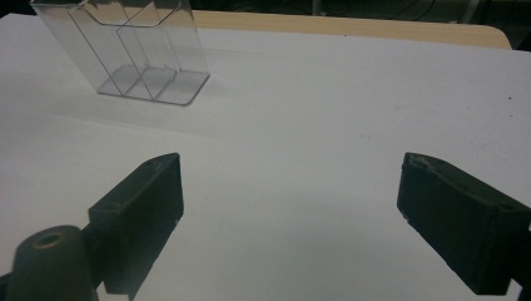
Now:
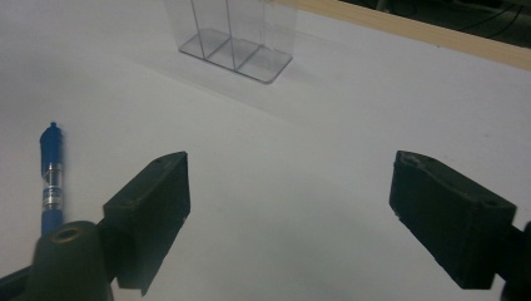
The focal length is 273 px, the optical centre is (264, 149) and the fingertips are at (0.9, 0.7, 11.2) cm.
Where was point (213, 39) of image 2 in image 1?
[131, 74]
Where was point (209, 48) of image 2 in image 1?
[127, 84]
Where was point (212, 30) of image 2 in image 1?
[129, 66]
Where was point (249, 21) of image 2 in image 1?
[156, 50]
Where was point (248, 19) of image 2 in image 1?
[153, 48]
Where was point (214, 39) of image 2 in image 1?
[132, 74]
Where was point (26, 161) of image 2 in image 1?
out of view
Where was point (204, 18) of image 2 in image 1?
[109, 56]
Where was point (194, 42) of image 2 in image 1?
[110, 81]
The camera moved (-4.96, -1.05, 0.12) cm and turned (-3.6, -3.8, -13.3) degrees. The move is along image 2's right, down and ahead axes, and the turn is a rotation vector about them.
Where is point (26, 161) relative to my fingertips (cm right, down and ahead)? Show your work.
Same point in image 1: out of view, so can't triangulate
Estimated depth: about 22.8 cm
Right of the camera: about -20.1 cm
Down from the camera: about 0.9 cm
Offset = (right, down, depth) - fingertips = (-20.1, 0.9, 22.8) - (0.9, 0.7, 11.2) = (-21.0, 0.2, 11.6) cm
Would the fingertips close on that exact spot? no
